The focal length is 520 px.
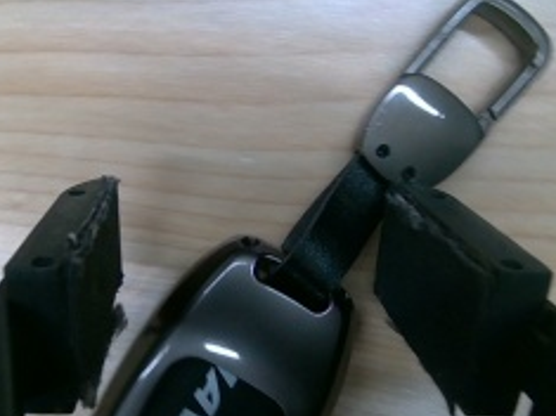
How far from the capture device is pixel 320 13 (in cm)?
11.0

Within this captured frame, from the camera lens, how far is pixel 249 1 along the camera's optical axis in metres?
0.109

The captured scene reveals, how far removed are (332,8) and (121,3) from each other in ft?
0.149

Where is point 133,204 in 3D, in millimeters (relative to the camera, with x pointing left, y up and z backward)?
(32, 1, -111)

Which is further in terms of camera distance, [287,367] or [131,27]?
[131,27]

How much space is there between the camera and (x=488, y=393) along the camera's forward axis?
0.074 metres

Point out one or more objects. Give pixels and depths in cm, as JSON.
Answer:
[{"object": "dark key fob", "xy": [228, 386], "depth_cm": 8.5}]

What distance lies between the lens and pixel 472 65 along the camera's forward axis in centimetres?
11.3

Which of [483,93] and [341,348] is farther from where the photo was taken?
[483,93]

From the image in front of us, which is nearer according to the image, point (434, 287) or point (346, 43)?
point (434, 287)

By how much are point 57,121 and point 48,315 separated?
59mm

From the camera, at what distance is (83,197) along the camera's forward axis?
8.3cm

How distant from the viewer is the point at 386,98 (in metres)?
0.103

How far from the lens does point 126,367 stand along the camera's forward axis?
0.087m

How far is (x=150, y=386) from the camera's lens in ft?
0.276

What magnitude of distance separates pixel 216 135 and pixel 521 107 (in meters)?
0.064

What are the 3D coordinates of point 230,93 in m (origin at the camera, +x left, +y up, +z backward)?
(0.010, 0.025, -0.110)
